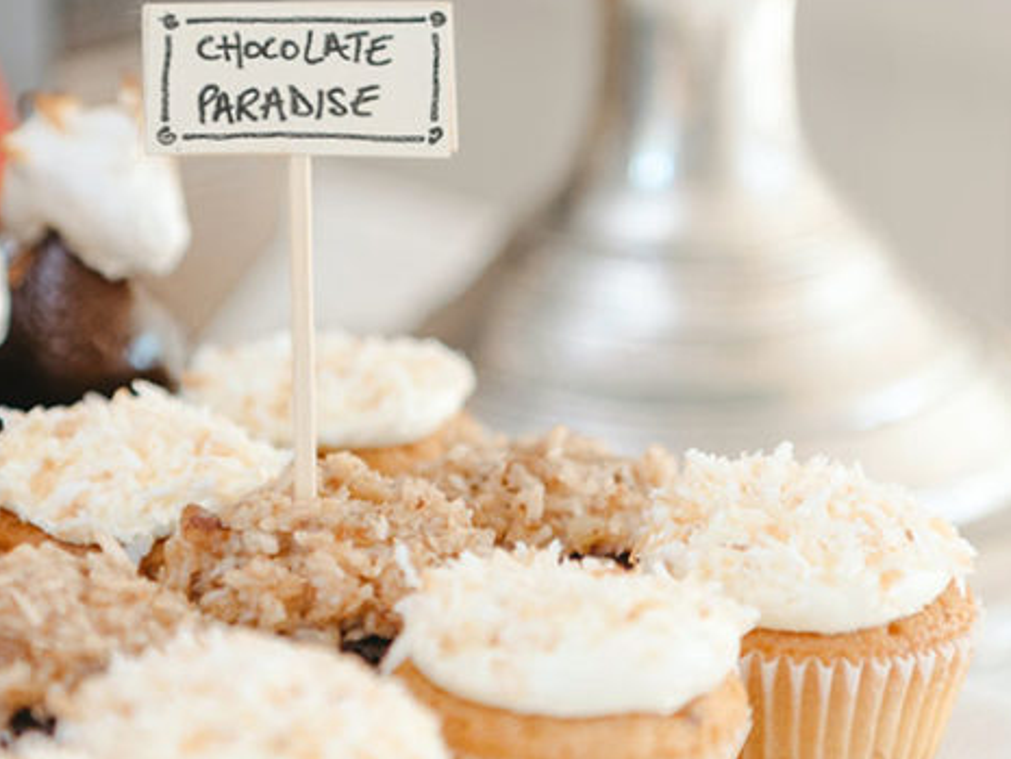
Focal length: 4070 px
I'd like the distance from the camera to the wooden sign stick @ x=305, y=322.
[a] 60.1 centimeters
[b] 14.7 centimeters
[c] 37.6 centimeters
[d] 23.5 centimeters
[a]
